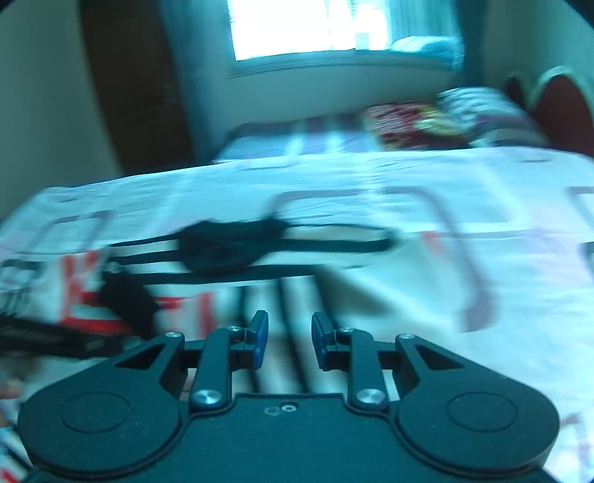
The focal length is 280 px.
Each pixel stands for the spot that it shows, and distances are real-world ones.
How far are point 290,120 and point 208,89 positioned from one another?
2.020 ft

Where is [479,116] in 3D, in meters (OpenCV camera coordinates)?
(0.948, -0.685, 1.032)

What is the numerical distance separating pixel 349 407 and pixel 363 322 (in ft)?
0.560

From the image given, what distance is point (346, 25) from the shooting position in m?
1.427

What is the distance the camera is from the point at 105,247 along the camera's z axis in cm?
36.7

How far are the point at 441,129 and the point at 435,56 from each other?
3.132 feet

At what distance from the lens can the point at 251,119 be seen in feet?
5.901

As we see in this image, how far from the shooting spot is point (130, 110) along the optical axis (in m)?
1.753

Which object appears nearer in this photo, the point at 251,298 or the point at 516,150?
the point at 251,298

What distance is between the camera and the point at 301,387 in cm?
19.4

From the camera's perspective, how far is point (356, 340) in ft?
0.289

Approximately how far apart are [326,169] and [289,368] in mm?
362

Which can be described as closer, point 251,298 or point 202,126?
point 251,298

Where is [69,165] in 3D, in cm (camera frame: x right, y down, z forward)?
(-179.1, -70.0, 160.1)

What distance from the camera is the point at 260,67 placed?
1.570 metres

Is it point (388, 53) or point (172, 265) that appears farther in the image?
point (388, 53)

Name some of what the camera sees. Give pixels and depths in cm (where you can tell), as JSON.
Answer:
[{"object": "dark wooden panel", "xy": [136, 85], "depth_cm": 161.0}, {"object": "collar", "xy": [222, 249], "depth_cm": 33.3}, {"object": "bright window", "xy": [315, 26]}, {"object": "striped shirt", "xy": [259, 294], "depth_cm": 26.5}]

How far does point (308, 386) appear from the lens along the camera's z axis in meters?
0.193
